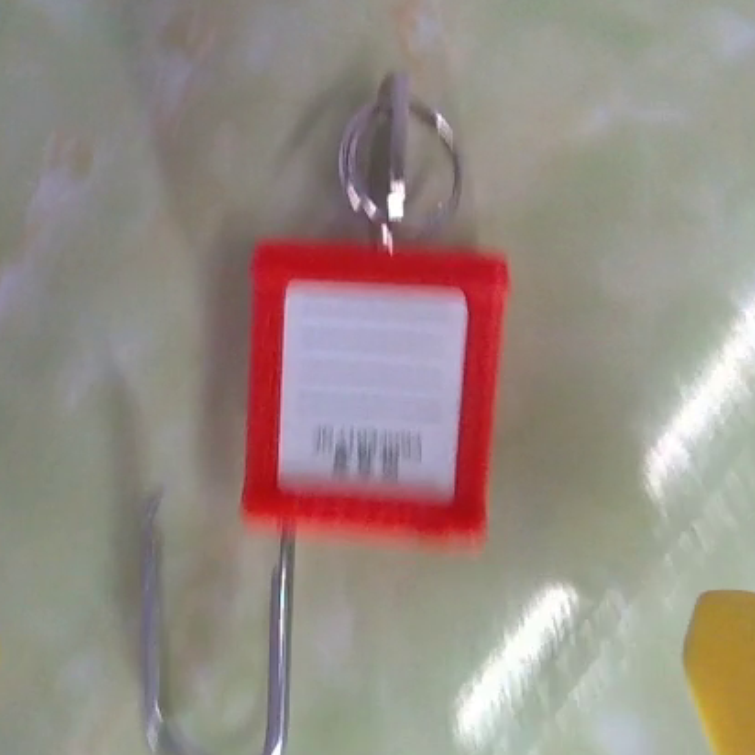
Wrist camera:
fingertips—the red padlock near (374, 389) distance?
Measured from the fingertips, the red padlock near (374, 389) is 0.030m away.
